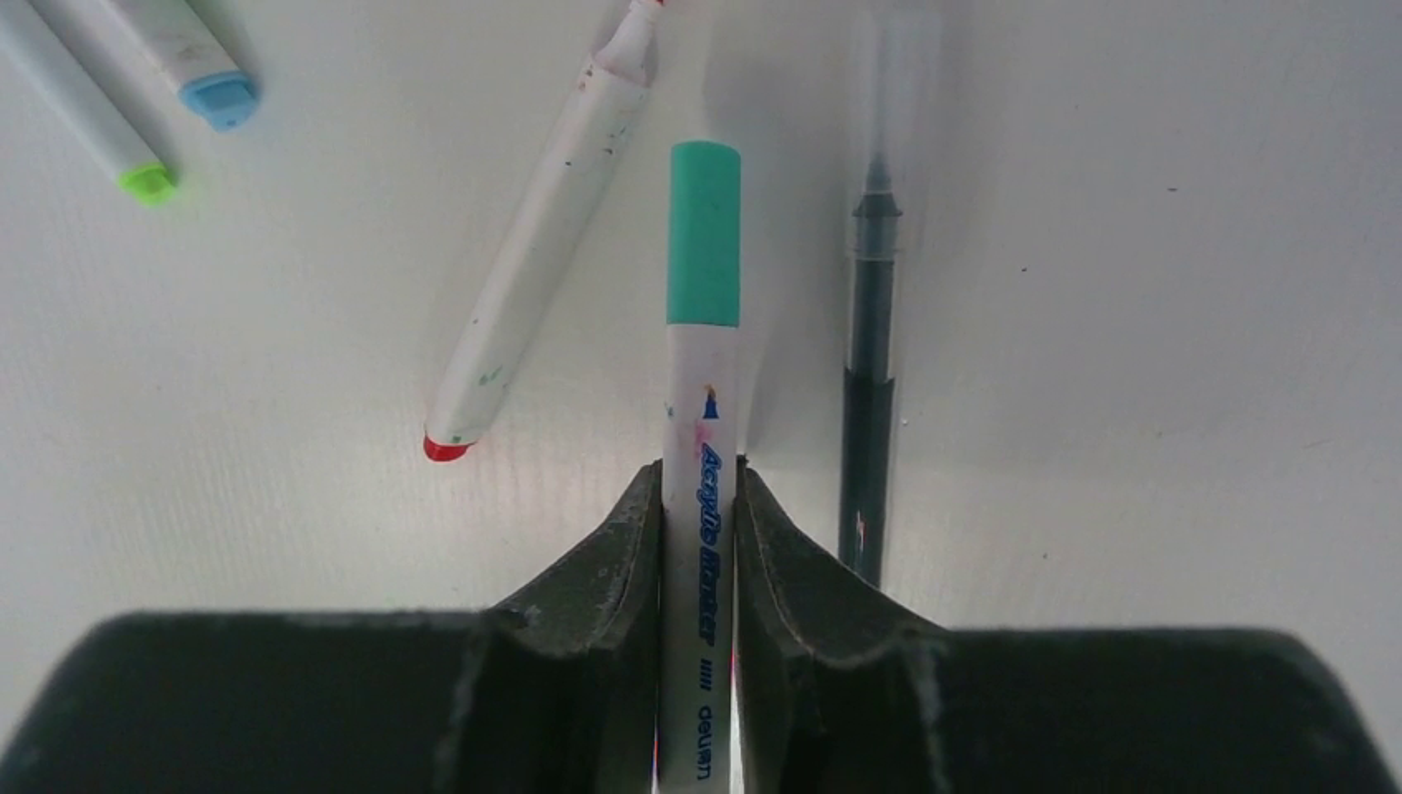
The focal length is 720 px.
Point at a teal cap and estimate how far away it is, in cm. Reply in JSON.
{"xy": [703, 247], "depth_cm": 11.6}
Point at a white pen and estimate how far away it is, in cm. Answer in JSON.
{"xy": [586, 144], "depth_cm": 13.1}
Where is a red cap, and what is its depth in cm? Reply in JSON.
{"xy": [440, 454], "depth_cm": 16.0}
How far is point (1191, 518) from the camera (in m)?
0.142
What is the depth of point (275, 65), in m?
0.141
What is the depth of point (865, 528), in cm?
15.1
